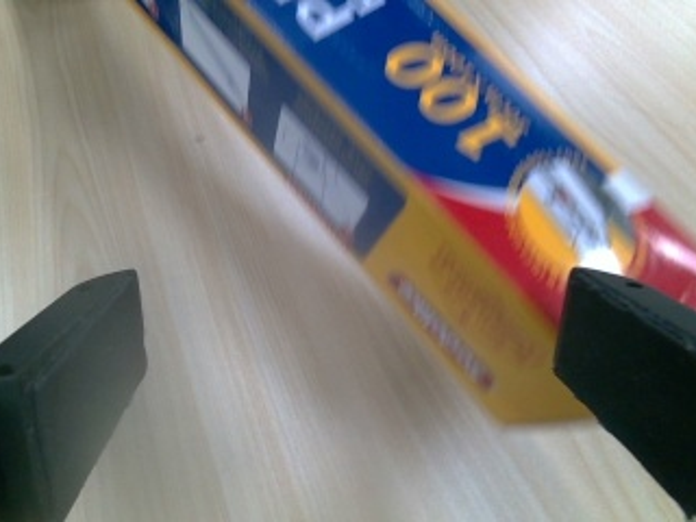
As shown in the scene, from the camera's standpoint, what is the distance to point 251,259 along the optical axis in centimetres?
23.8

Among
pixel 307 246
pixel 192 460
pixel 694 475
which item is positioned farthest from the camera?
pixel 307 246

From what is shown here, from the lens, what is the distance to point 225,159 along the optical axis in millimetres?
266

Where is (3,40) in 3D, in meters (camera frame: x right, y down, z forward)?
(-0.237, -0.152, 0.303)

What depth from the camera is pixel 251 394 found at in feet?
0.680

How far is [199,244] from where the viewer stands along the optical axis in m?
0.240

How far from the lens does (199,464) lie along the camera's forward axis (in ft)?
0.633

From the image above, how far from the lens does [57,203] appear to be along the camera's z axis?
246 mm

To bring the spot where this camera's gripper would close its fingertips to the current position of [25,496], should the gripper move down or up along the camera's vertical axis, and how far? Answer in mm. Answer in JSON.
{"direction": "down", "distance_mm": 26}

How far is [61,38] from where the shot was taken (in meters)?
0.306

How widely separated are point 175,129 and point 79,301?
22.1 cm

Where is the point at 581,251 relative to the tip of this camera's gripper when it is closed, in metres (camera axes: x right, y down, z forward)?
(0.059, -0.009, 0.011)

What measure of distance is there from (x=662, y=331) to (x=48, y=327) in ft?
0.315

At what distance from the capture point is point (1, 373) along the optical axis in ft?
0.194

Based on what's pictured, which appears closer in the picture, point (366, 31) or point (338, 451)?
point (366, 31)

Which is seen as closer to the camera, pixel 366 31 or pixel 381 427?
pixel 366 31

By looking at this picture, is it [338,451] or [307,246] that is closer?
[338,451]

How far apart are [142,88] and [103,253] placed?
0.119 meters

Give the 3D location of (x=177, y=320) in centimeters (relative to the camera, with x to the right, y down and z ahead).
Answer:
(-8.2, 2.9, 22.1)

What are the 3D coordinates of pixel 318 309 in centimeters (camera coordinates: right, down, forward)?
(-1.5, 2.4, 22.8)

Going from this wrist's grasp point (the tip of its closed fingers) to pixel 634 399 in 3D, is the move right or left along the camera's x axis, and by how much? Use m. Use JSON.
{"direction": "right", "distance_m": 0.049}

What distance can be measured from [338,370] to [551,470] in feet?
0.317

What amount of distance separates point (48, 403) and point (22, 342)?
0.036 feet

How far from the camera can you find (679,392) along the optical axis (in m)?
0.075

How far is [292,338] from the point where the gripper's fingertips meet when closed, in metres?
0.115

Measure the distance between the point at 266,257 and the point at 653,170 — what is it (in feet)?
0.722

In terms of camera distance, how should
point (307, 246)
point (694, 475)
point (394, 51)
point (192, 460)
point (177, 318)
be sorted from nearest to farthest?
point (694, 475) → point (394, 51) → point (192, 460) → point (177, 318) → point (307, 246)
